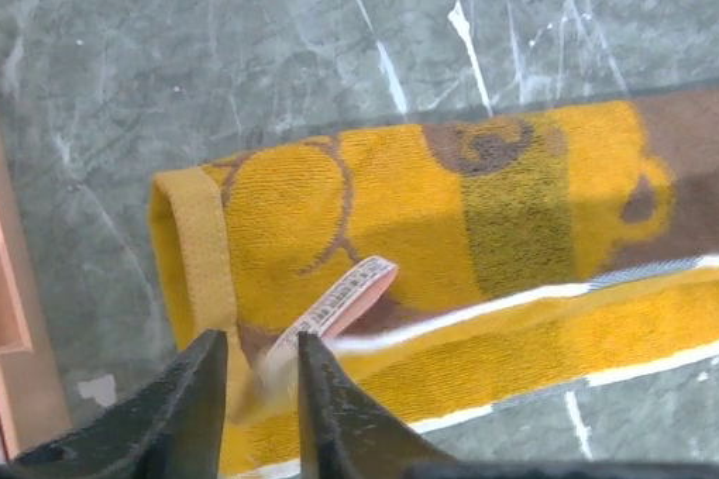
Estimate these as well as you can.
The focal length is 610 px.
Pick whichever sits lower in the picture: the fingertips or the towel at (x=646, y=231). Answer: The fingertips.
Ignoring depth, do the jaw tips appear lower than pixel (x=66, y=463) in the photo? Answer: No.
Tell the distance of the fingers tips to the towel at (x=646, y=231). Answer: 197 millimeters.
